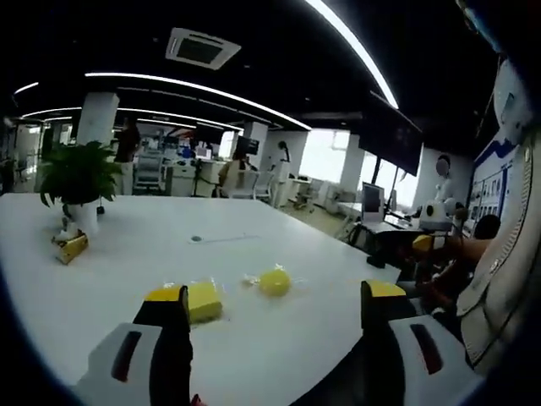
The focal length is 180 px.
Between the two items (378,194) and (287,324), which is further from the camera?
(378,194)

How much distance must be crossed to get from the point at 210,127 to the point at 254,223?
3137 millimetres

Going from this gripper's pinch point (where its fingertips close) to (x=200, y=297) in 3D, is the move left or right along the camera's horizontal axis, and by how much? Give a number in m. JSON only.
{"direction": "left", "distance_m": 0.150}

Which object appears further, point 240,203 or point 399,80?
point 399,80

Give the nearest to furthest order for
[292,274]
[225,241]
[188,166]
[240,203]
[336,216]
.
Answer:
[292,274]
[225,241]
[240,203]
[188,166]
[336,216]

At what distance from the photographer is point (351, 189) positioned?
4844 mm

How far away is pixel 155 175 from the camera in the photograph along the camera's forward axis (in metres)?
2.700

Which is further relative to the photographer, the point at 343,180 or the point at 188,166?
the point at 343,180

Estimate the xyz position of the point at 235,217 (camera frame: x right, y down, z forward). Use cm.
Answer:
(-21.2, 7.9, 96.3)

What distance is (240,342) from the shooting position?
0.874 feet

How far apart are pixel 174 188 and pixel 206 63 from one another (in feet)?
7.458

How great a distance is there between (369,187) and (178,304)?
1127mm

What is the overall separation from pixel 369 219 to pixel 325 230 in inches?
107.70

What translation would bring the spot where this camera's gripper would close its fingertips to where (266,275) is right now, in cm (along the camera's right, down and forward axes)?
(-1.8, 14.6, 33.8)

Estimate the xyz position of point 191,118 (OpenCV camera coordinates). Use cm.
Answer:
(-310.5, -317.0, 567.8)

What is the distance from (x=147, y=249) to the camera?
0.460 meters

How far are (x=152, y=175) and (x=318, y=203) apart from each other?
4.290 meters

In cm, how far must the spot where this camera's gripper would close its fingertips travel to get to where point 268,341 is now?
27.7

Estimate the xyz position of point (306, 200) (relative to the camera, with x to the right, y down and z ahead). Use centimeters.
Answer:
(90.8, -9.4, 500.7)

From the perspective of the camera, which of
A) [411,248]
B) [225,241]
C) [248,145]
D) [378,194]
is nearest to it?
[411,248]

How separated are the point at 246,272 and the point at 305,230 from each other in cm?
55.9

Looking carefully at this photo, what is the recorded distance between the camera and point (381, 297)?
7.3cm

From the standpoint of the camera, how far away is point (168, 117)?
5.141 metres

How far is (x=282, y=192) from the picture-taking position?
14.569ft

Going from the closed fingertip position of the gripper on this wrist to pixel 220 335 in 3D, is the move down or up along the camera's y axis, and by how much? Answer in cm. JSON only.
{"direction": "down", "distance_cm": 20.9}

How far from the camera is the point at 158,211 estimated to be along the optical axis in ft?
2.510

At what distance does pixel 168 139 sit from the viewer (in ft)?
17.055
